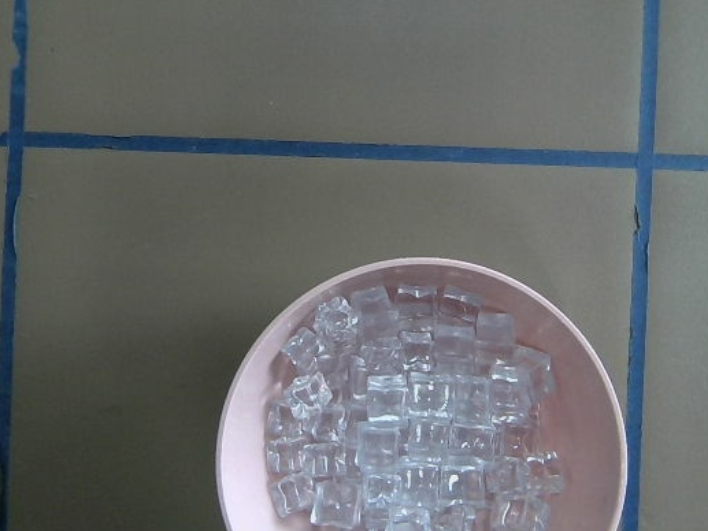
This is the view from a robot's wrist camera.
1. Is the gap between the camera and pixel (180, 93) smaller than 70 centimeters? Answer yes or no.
yes
